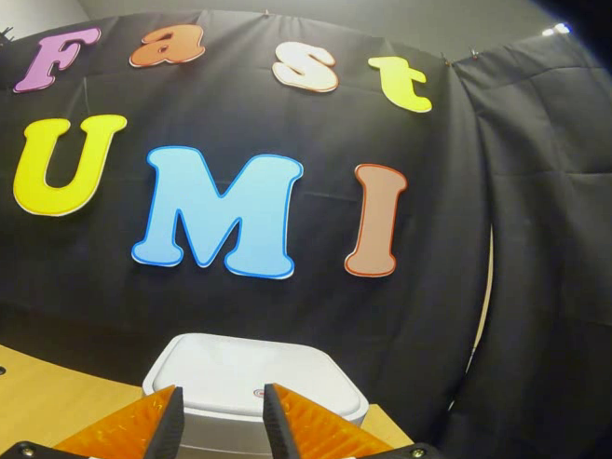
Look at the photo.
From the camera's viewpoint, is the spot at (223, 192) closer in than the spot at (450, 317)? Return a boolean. True
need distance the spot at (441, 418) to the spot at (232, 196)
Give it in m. Roughly 0.953 m
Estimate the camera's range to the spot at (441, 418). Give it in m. Roughly 0.691 m
